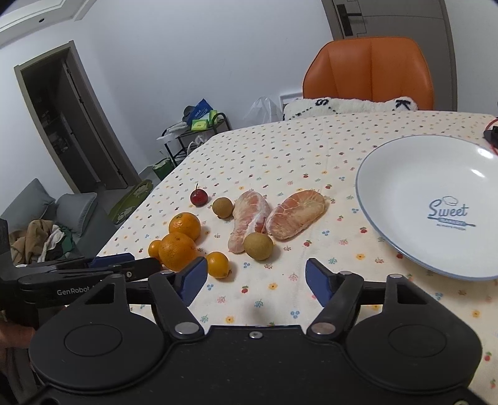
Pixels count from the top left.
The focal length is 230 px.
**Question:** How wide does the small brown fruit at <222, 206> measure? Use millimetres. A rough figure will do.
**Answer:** 26

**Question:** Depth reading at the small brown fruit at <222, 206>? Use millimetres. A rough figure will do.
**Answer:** 283

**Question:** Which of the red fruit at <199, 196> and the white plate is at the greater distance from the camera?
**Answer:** red fruit

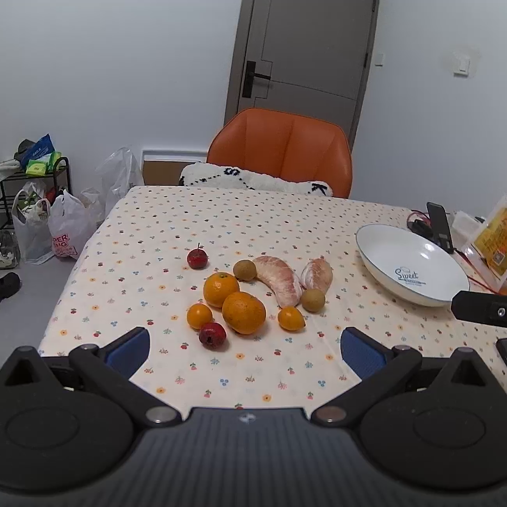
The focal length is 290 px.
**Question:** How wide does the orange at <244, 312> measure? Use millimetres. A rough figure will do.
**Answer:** 42

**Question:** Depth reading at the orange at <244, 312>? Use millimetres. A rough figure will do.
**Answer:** 269

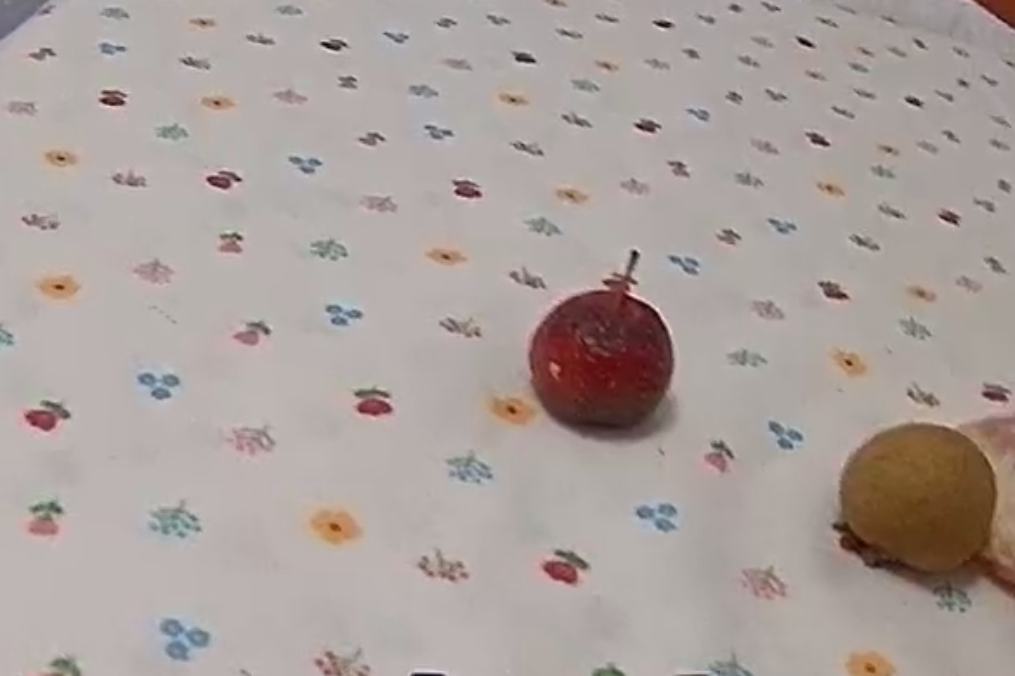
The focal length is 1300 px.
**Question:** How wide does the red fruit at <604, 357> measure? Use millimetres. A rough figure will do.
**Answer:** 26

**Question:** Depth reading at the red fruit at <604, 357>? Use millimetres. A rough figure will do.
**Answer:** 231

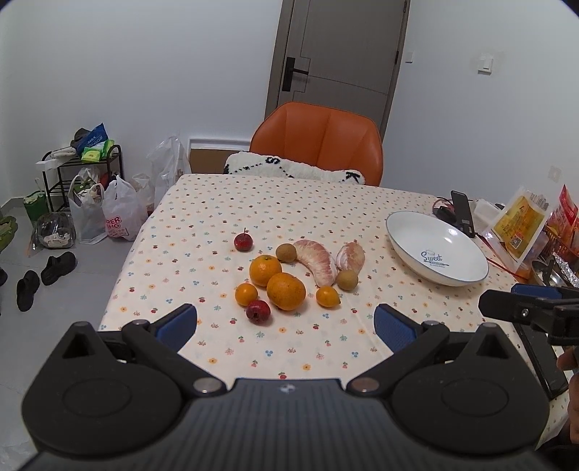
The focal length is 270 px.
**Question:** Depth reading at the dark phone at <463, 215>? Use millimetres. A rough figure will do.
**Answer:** 552

